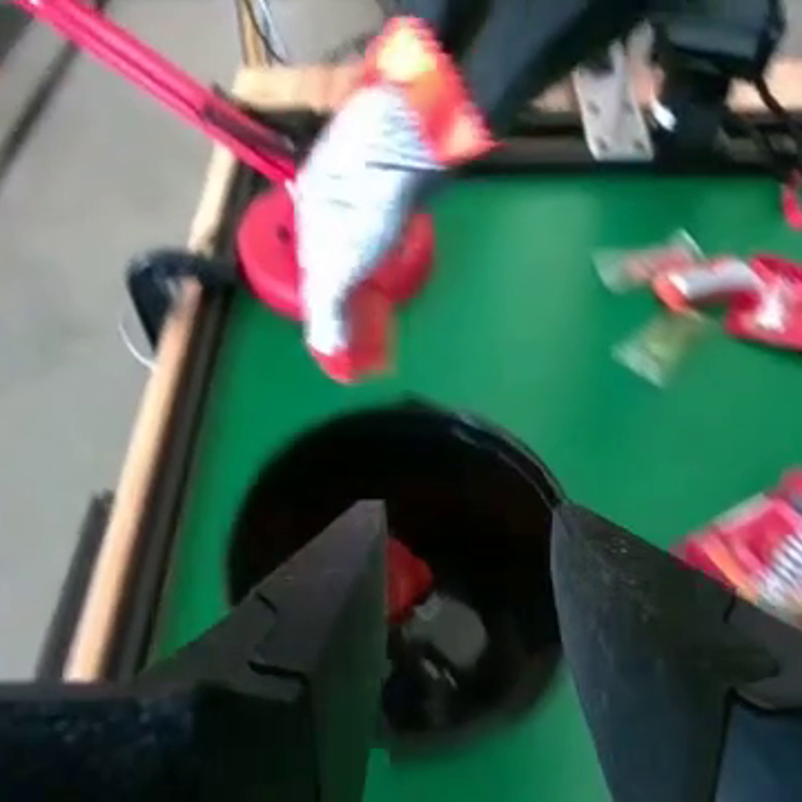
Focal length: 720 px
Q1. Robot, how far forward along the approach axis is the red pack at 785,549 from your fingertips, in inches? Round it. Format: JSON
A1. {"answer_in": 10}

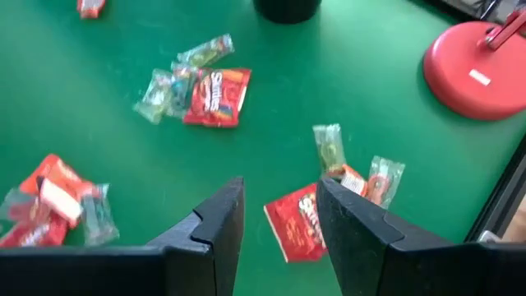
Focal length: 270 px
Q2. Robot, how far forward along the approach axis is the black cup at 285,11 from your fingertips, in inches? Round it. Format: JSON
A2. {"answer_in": 13}

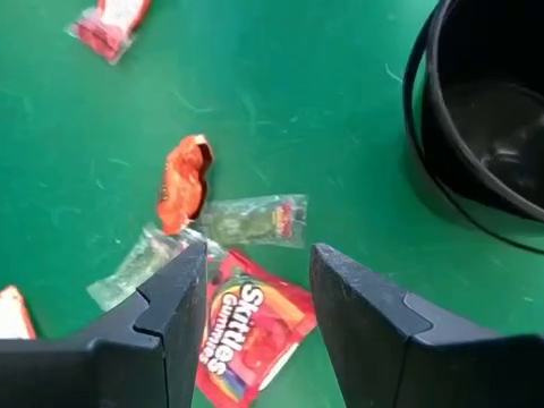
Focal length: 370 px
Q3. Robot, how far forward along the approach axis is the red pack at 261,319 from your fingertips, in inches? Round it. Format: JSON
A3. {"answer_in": 4}

